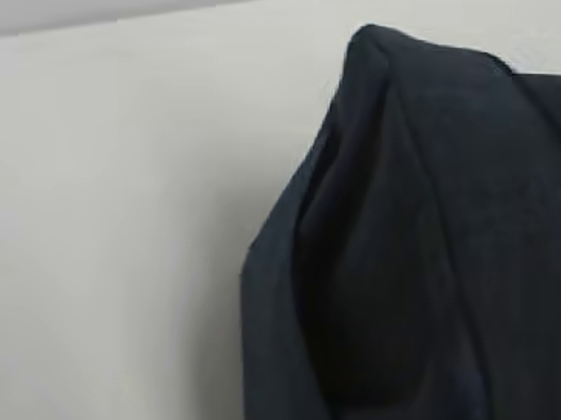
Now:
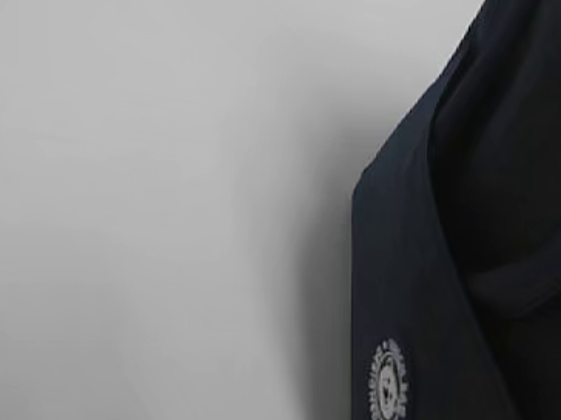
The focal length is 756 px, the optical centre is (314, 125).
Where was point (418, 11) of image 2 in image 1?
[297, 52]
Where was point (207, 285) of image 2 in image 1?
[94, 397]
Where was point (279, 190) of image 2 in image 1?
[165, 276]
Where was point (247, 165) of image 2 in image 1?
[129, 254]
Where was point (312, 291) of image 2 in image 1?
[205, 384]
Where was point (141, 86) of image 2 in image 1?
[7, 182]
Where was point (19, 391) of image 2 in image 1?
out of view
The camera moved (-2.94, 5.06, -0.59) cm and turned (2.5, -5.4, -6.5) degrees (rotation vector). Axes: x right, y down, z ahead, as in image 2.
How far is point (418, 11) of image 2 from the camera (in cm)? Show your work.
In image 1: (297, 52)
Lens distortion: small
With the camera's turn undone = (297, 52) rotated by (-2.5, 5.4, 6.5) degrees = (375, 88)
Shift in y = 88 − 11 = 77 px
Pixels from centre = 88 − 125 = -37 px
Depth = (focal length × move down − pixels from centre × move ahead) / shift = (756 × 5.06 − (-37) × (-0.59)) / 77 = (3825.36 − 21.83) / 77 = 3803.53 / 77 = 49.4 cm
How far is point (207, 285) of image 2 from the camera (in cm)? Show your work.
In image 1: (94, 397)
Lens distortion: small
With the camera's turn undone = (94, 397) rotated by (-2.5, 5.4, 6.5) degrees = (136, 405)
Shift in y = 405 − 285 = 120 px
Pixels from centre = 405 − 125 = 280 px
Depth = (focal length × move down − pixels from centre × move ahead) / shift = (756 × 5.06 − 280 × (-0.59)) / 120 = (3825.36 − (-165.2)) / 120 = 3990.56 / 120 = 33.3 cm
